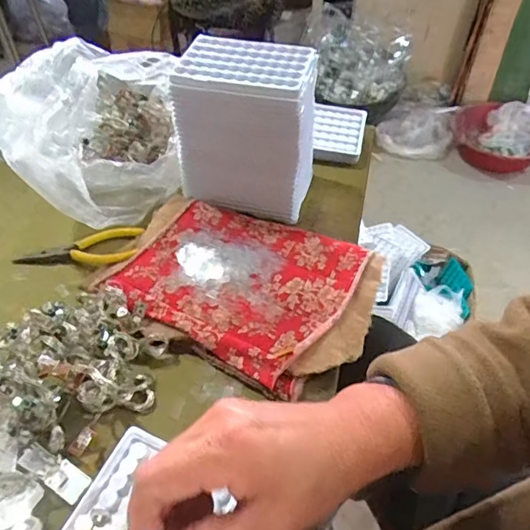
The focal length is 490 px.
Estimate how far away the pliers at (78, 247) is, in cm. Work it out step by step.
Edge pixels: (14, 259), (135, 238)
Physical size across the line of sight ≈ 12.3 cm
Apparent size = sqrt((135 - 14)^2 + (259 - 238)^2) = 123 px
Distance from the camera = focal length * physical size / apparent size = 490 * 12.3 / 123 = 49.0 cm
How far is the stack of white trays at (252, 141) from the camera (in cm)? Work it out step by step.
Edge pixels: (242, 40), (242, 212)
Physical size across the line of sight ≈ 17.8 cm
Apparent size = 212 - 40 = 172 px
Distance from the camera = focal length * physical size / apparent size = 490 * 17.8 / 172 = 50.7 cm
